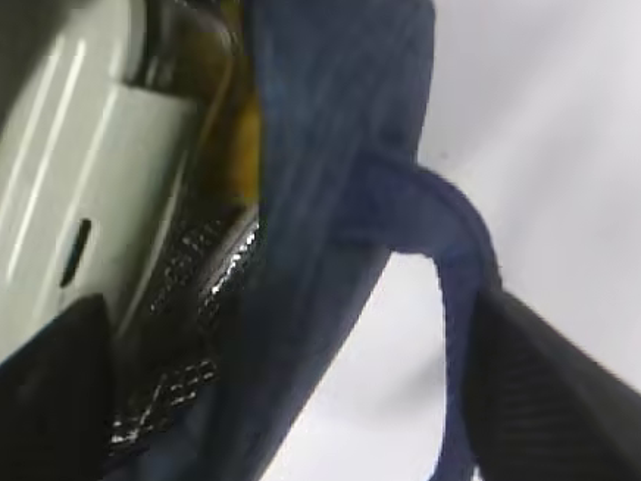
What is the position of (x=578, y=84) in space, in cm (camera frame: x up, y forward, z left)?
(6.2, 28.6, -10.1)

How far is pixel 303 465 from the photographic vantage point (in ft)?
0.963

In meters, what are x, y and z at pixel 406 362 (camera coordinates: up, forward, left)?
(-0.048, 0.289, -0.034)

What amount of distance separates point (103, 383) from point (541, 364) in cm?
6.5

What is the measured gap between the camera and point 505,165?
287mm

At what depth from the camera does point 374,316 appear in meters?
0.289

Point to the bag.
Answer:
(238, 118)

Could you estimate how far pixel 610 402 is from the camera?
88 mm

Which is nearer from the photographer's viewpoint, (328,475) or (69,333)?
(69,333)

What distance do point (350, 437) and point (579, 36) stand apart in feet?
0.599

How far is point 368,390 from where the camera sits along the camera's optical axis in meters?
0.291

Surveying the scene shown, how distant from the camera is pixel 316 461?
0.962 feet

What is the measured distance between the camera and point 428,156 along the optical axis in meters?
0.288

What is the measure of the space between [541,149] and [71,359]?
0.229 meters

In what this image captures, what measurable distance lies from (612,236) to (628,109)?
50mm

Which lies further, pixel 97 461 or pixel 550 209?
pixel 550 209

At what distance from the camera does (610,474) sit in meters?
0.075
